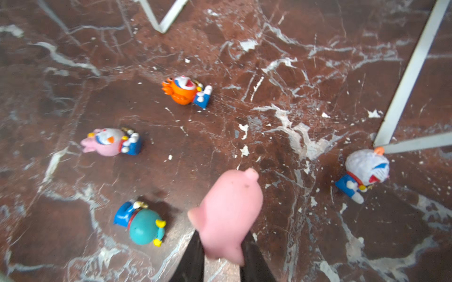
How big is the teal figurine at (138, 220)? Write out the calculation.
True size ≈ 5.0 cm
Endpoints: (121, 206), (162, 241)
Size in the image = √((162 − 121)² + (241 − 206)²) = 54 px
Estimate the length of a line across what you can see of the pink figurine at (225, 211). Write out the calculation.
True size ≈ 2.9 cm
Endpoints: (200, 204), (254, 220)
Size in the image = √((254 − 200)² + (220 − 204)²) = 56 px
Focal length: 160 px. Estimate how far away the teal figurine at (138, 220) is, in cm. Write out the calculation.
Depth = focal length × true size ÷ size in the image = 160 × 5.0 ÷ 54 = 14.8 cm
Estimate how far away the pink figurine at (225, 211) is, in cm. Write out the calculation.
Depth = focal length × true size ÷ size in the image = 160 × 2.9 ÷ 56 = 8.3 cm
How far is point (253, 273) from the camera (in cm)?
6.0
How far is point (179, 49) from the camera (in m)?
0.20
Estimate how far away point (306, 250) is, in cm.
15.2
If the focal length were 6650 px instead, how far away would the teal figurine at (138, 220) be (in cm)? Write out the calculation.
Depth = focal length × true size ÷ size in the image = 6650 × 5.0 ÷ 54 = 615.7 cm
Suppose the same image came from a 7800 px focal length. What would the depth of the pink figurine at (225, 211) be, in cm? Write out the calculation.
Depth = focal length × true size ÷ size in the image = 7800 × 2.9 ÷ 56 = 403.9 cm
